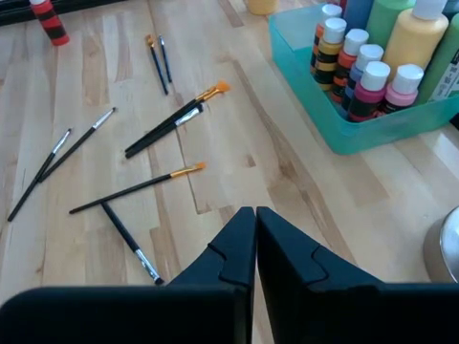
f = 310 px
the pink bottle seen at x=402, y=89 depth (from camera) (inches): 13
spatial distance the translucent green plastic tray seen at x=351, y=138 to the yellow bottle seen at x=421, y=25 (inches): 5
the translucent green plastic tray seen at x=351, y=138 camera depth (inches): 14
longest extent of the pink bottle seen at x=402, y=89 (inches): 2
